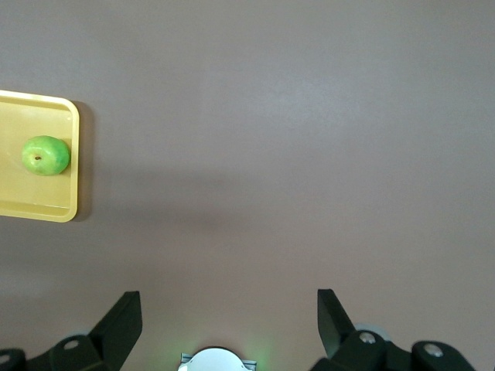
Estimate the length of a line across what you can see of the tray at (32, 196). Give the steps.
Actual size ≈ 26.1 cm
Edges: (39, 95), (39, 219)
Size in the image = 219 - 95 = 124 px
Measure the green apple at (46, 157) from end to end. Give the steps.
Actual size ≈ 7.9 cm
Edges: (46, 135), (46, 175)
Size in the image = 175 - 135 = 40 px
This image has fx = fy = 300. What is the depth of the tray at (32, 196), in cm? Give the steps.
Distance from the camera = focal length · actual size / size in the image = 300 · 26.1 / 124 = 63.1 cm
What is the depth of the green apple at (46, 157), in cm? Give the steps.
Distance from the camera = focal length · actual size / size in the image = 300 · 7.9 / 40 = 59.2 cm
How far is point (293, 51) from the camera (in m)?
0.603
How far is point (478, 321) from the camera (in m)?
0.709
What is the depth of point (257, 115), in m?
0.628
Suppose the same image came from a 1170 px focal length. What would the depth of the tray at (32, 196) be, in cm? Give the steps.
Distance from the camera = focal length · actual size / size in the image = 1170 · 26.1 / 124 = 246.3 cm
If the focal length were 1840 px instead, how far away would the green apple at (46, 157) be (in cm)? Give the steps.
Distance from the camera = focal length · actual size / size in the image = 1840 · 7.9 / 40 = 363.4 cm
